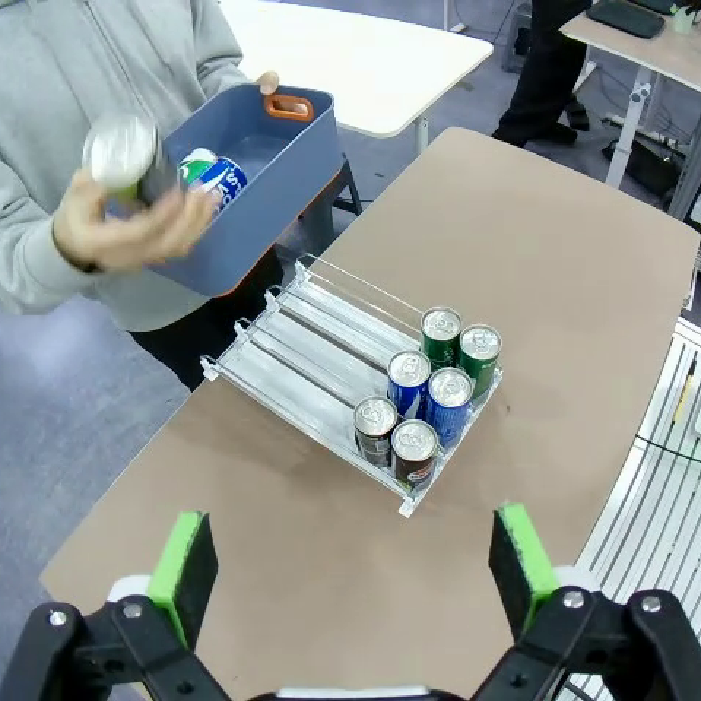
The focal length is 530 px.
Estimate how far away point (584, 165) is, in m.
2.306
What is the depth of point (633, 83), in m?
2.729
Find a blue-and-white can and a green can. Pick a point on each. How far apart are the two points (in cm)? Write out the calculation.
Blue-and-white can: at (227, 178), depth: about 58.9 cm
Green can: at (479, 342), depth: about 62.7 cm
Offset in the image plane: about 36.0 cm
Depth offset = 62.7 - 58.9 = 3.8 cm
Total distance = sqrt(offset in the image plane^2 + depth offset^2) = sqrt(36.0^2 + 3.8^2) = 36.2 cm
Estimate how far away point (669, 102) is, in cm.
258.0
